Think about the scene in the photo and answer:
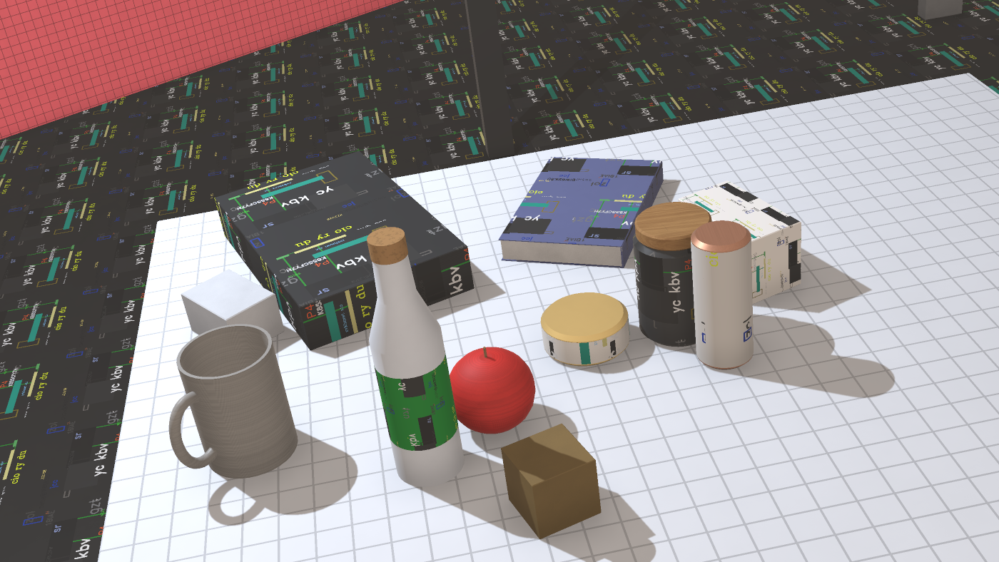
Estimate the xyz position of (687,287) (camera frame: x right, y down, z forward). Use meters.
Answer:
(0.175, 0.006, 1.145)

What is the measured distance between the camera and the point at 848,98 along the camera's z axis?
1.620m

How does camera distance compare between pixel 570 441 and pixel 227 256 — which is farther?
pixel 227 256

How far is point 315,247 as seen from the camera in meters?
1.337

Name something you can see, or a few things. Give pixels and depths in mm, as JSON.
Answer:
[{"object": "can", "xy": [723, 294], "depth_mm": 1099}, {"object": "block", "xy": [231, 304], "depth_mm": 1265}]

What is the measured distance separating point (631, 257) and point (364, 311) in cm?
29.7

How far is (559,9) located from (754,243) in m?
3.355

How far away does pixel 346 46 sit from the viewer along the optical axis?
4370 mm

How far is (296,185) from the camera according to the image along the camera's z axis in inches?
58.11

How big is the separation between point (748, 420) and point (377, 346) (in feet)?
1.100

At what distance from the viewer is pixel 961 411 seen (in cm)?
105.5

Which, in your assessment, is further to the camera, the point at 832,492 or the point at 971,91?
the point at 971,91

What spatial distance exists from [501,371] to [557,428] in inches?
3.40

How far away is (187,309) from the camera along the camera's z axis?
130.6 cm

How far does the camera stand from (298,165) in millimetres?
3552

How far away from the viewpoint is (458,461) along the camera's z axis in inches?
41.85

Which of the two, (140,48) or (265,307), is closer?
(265,307)

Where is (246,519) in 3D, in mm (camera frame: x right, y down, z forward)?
(-216, 203, 1050)
